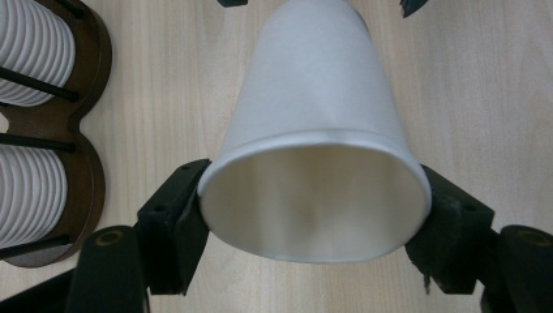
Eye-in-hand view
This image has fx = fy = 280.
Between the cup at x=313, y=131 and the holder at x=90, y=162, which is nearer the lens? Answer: cup
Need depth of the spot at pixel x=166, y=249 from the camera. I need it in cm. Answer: 6.5
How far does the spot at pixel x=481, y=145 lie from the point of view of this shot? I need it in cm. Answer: 16.3
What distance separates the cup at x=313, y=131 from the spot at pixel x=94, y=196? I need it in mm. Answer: 199
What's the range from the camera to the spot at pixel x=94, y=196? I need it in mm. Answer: 197
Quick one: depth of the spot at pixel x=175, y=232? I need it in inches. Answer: 2.5
